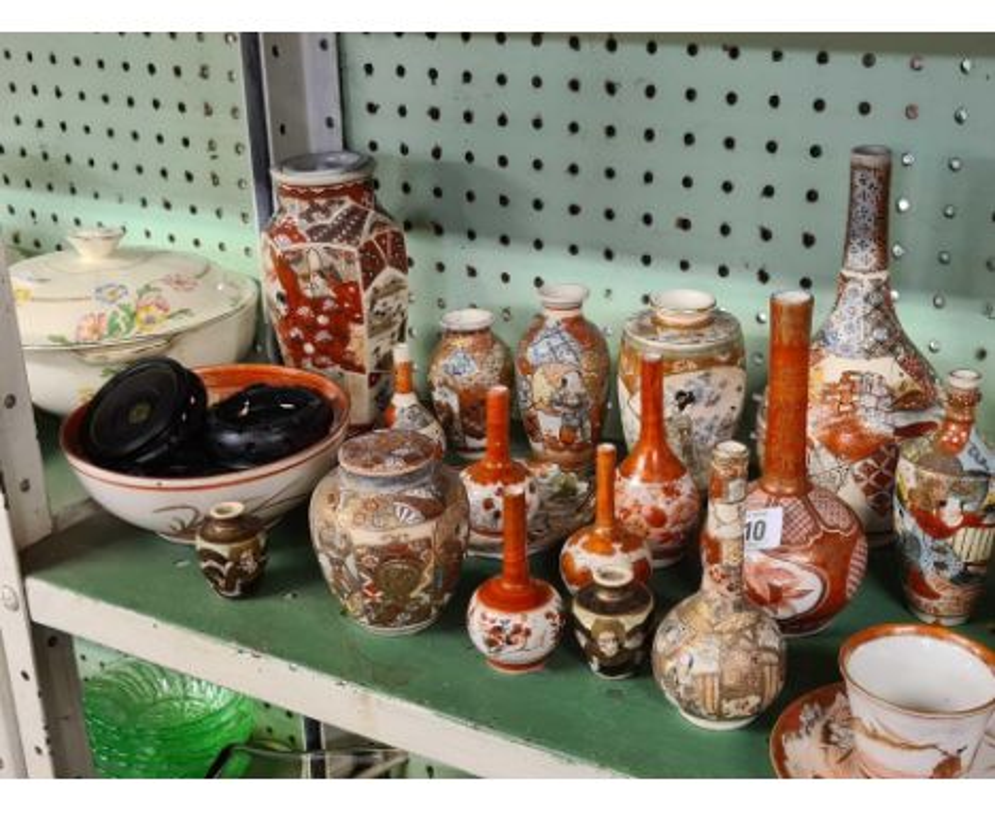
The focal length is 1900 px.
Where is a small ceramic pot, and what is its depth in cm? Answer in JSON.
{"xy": [687, 373], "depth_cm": 132.1}
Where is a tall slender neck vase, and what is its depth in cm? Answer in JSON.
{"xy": [868, 364], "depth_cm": 127.7}
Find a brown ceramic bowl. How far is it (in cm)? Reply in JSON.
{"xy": [205, 492], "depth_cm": 132.0}
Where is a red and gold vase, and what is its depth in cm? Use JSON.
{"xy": [791, 505], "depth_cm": 122.7}
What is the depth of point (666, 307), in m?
1.334
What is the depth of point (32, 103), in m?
1.759
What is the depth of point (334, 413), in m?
1.406
